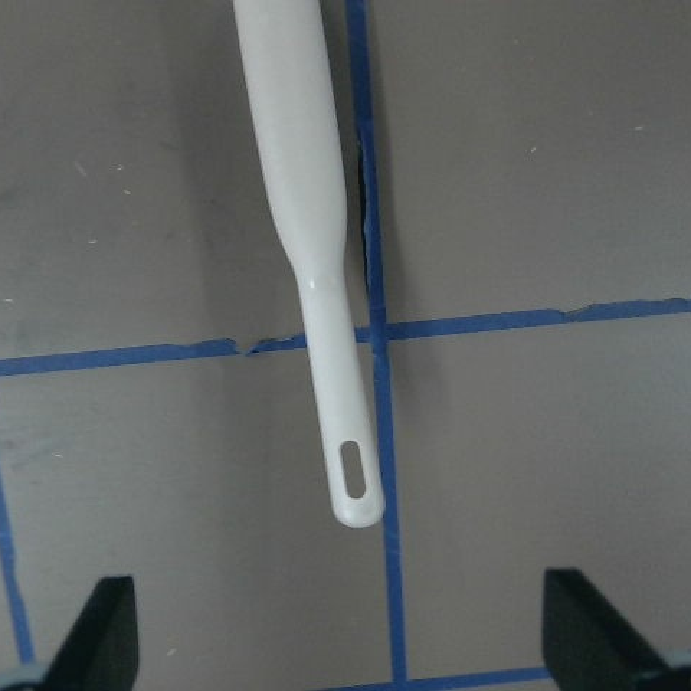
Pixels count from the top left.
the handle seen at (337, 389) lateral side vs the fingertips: right
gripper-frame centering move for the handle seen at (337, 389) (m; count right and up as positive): [0.011, 0.021]
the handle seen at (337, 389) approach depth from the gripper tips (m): 0.160
